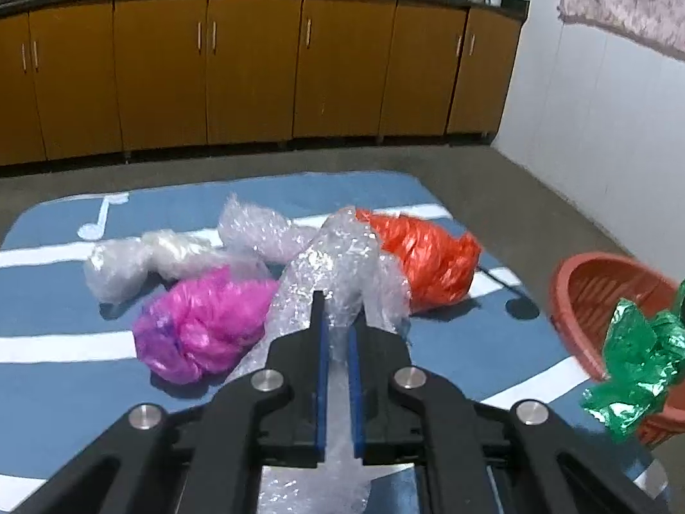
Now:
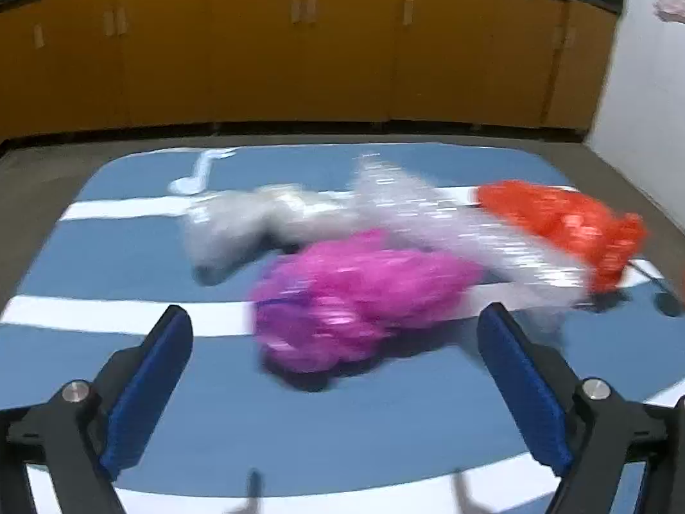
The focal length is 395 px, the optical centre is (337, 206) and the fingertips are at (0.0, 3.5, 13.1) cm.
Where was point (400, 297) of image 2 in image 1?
[242, 321]
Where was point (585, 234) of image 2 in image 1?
[416, 256]
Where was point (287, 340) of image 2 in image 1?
[161, 361]
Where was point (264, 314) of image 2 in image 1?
[144, 341]
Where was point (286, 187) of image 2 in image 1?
[163, 233]
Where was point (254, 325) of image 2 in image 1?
[137, 350]
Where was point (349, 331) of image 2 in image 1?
[208, 350]
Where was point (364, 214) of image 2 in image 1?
[228, 250]
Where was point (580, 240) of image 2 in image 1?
[412, 261]
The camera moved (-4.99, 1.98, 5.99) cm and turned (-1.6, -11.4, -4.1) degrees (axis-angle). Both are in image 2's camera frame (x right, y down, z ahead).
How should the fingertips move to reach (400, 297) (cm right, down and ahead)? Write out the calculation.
Same point in image 1: (242, 321)
Lens distortion: too large to triangulate
Depth: about 20.2 cm
Right of the camera: about 3.3 cm
Down from the camera: about 4.8 cm
From the fingertips = (right, down, depth) - fingertips = (3.3, 4.8, 20.2) - (0.0, 3.5, 13.1) = (3.3, 1.3, 7.1) cm
Is that point where the fingertips would close? no
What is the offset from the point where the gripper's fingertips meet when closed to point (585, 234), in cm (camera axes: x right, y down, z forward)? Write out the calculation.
Same point in image 1: (416, 256)
Lens distortion: too large to triangulate
Depth: about 23.9 cm
Right of the camera: about 17.5 cm
Down from the camera: about 2.0 cm
From the fingertips = (right, down, depth) - fingertips = (17.5, 2.0, 23.9) - (0.0, 3.5, 13.1) = (17.5, -1.5, 10.8) cm
Is that point where the fingertips would close? no
